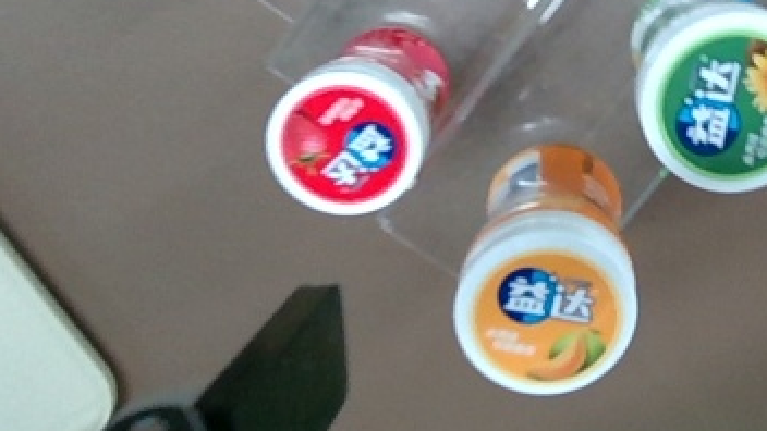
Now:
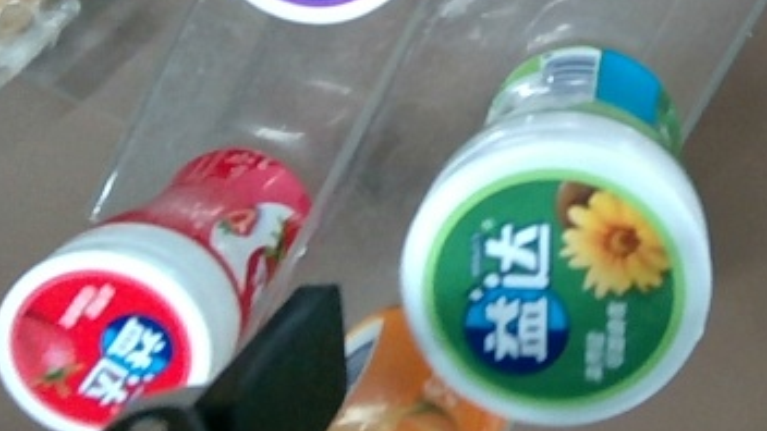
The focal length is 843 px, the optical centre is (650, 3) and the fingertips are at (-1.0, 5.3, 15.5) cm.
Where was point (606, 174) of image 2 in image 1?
out of view
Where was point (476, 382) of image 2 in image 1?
[676, 157]
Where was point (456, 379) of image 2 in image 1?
[665, 155]
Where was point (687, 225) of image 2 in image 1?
out of view
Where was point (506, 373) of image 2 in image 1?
[696, 153]
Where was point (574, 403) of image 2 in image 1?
[733, 177]
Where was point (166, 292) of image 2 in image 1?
[398, 108]
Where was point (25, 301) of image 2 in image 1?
[297, 103]
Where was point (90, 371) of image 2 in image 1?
[333, 159]
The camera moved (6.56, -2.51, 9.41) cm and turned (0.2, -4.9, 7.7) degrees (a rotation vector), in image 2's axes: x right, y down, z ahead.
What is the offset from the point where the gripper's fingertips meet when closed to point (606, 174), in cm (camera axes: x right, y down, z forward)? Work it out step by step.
In image 1: out of view, so can't triangulate
Estimated depth ≈ 14.4 cm
Right of the camera = (x − centre x) × depth / focal length = (606 − 650) × 14.4 / 843 = -0.8 cm
Down from the camera = (y − centre y) × depth / focal length = (174 − 3) × 14.4 / 843 = 2.9 cm
Offset = (right, down, depth) − fingertips = (-0.8, 2.9, 14.4) − (-1.0, 5.3, 15.5) = (0.2, -2.4, -1.1) cm
If I closed now, would that point be between the fingertips? no
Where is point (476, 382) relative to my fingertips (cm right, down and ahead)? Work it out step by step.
In image 1: (676, 157)
Lens distortion: small
Corrected for the turn = (676, 157) rotated by (-0.2, 4.9, -7.7) degrees = (769, 151)
Parallax in x = 769 − 476 = 293 px
Pixels from centre = 769 − 650 = 119 px
Depth = (focal length × move right − pixels from centre × move ahead) / parallax = (843 × 6.56 − 119 × 9.41) / 293 = (5530.08 − 1119.79) / 293 = 4410.29 / 293 = 15.1 cm
Right of the camera = (x − centre x) × depth / focal length = (476 − 650) × 15.1 / 843 = -3.1 cm
Down from the camera = (y − centre y) × depth / focal length = (382 − 3) × 15.1 / 843 = 6.8 cm
Offset = (right, down, depth) − fingertips = (-3.1, 6.8, 15.1) − (-1.0, 5.3, 15.5) = (-2.1, 1.5, -0.4) cm
If I closed now, would that point be between the fingertips? maybe
